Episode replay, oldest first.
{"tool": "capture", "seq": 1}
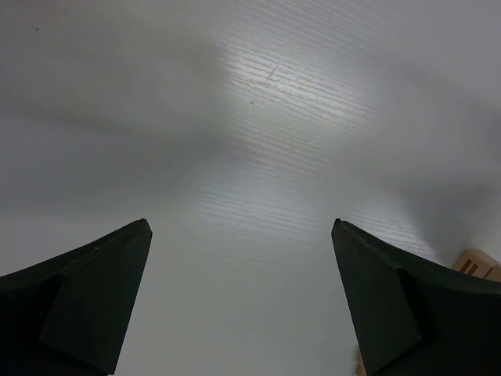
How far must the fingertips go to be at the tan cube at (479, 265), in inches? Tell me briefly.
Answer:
Around 11.3 in, I'd say.
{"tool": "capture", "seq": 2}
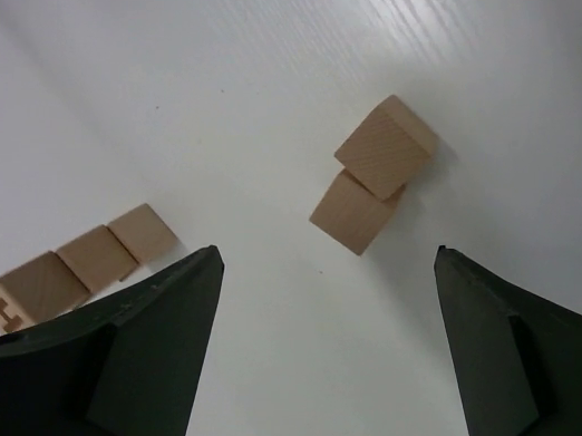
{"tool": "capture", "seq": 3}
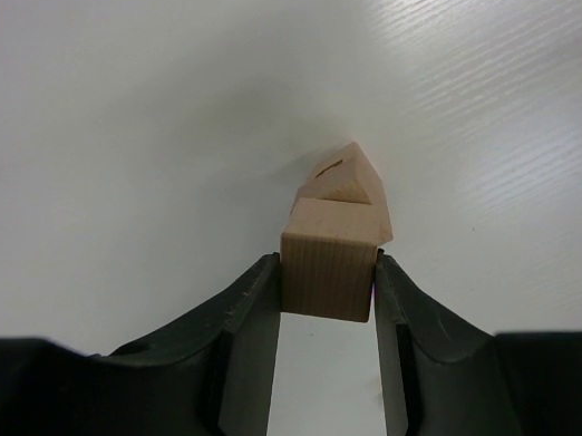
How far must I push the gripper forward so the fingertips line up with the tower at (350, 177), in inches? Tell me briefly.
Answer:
Roughly 1.2 in ahead of the tips.
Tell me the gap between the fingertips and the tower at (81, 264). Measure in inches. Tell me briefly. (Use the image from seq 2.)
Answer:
About 6.0 in straight-line.
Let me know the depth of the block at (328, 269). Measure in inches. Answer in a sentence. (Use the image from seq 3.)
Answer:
The block at (328, 269) sits about 5.3 in away.
